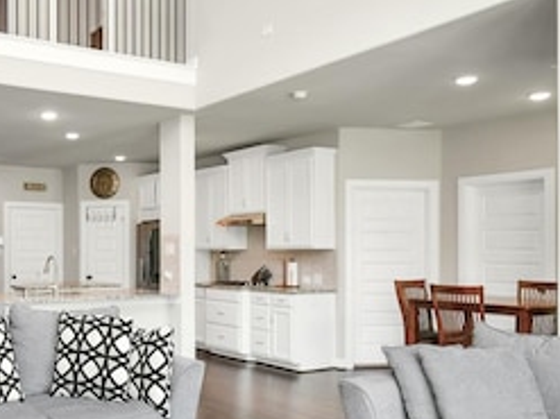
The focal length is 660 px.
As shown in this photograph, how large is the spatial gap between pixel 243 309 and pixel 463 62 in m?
3.76

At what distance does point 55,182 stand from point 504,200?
5938 millimetres

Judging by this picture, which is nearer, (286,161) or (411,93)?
(411,93)

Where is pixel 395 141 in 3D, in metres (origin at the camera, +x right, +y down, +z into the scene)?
(1.17, -0.71, 7.56)

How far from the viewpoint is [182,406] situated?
3495 millimetres

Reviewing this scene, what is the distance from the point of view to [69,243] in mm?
9333

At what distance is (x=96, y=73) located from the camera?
539 centimetres

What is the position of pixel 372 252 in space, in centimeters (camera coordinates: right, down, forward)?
(93, 47, 736)

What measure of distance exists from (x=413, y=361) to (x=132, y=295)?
347cm

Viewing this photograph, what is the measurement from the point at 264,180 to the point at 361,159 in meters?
1.16

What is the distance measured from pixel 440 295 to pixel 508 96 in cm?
178

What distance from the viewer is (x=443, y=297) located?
6258mm

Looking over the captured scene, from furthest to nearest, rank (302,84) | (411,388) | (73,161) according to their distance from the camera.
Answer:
(73,161) > (302,84) > (411,388)

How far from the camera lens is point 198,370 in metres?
3.59

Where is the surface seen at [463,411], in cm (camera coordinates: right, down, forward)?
(75, 86, 297)

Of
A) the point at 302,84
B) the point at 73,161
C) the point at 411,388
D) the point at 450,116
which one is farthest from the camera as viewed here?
the point at 73,161

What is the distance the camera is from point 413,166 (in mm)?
7616

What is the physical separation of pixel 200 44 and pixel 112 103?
993 millimetres

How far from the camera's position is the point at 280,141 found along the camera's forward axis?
8.00m

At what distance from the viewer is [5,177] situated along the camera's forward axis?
29.4 ft

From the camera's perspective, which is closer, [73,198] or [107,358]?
[107,358]

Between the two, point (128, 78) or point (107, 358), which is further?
point (128, 78)

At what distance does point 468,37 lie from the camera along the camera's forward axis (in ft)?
14.4
